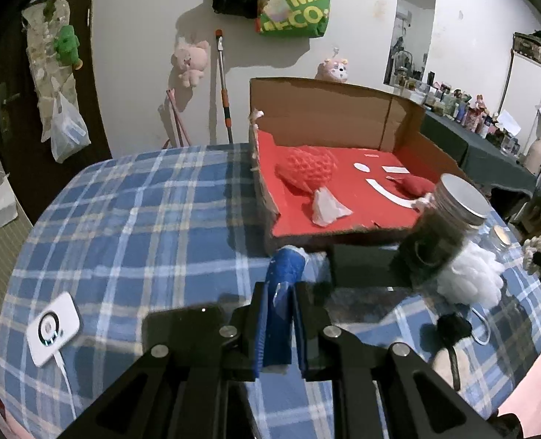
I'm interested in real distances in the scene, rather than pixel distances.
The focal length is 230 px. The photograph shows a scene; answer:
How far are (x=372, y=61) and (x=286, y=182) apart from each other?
1.222 m

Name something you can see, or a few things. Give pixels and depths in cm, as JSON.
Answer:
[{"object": "blue soft roll", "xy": [283, 293], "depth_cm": 11.5}, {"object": "tall jar", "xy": [444, 227], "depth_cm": 14.4}, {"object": "cardboard box", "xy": [315, 105], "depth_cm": 37.2}]

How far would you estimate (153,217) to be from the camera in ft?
0.893

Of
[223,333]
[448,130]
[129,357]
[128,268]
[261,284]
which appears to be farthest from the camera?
[448,130]

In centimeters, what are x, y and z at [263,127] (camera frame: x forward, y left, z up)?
(39.1, 1.3, 17.0)

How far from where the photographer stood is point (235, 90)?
3.573 feet

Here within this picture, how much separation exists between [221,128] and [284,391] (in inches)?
51.92

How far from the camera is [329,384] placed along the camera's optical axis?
0.143 meters

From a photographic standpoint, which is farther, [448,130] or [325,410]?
[448,130]

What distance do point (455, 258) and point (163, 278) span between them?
29.4 centimetres

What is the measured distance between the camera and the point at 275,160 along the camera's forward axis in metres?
0.337

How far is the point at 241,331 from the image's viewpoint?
0.080m

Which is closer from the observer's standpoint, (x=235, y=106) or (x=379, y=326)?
(x=379, y=326)

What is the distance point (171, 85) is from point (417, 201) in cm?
128.0

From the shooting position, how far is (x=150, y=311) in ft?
0.596

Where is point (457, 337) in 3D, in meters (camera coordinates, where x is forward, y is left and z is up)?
(0.137, -0.179, -0.111)

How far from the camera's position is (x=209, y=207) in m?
0.289

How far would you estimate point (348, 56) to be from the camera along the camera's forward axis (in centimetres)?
95.9
